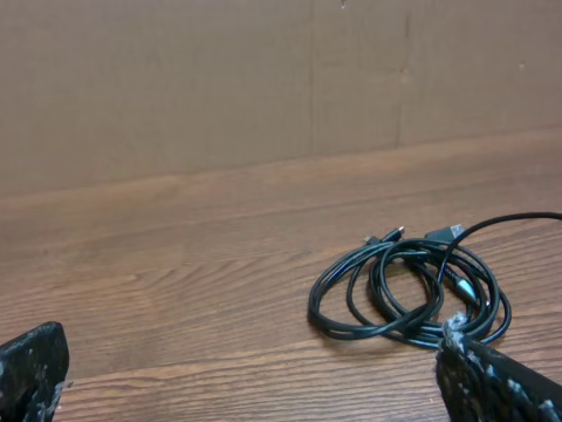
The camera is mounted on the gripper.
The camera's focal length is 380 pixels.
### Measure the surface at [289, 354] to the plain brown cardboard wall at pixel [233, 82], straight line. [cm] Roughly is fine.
About 41cm.

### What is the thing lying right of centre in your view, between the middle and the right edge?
It is a coiled bundle of black cable.

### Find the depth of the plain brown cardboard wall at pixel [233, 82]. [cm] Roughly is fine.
About 57cm.

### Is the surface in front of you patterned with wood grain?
Yes, it is.

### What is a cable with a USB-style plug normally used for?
Charging devices or transferring data

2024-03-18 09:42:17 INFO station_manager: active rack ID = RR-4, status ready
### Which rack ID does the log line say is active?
RR-4

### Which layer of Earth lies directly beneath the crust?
The mantle

